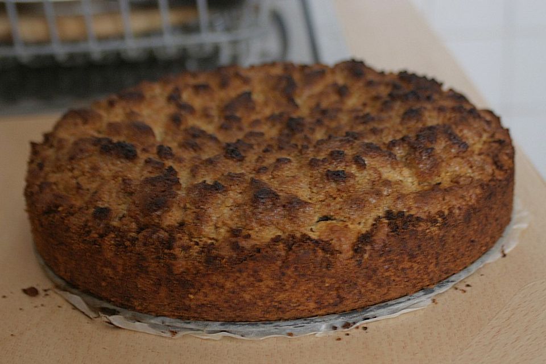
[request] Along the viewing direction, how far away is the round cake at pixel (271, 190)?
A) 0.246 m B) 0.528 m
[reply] B
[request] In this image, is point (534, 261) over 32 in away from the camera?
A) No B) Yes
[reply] A
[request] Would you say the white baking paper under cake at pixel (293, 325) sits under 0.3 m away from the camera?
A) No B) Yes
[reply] A
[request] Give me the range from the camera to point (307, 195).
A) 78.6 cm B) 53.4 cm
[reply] B
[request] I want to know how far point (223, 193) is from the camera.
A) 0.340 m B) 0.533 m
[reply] B
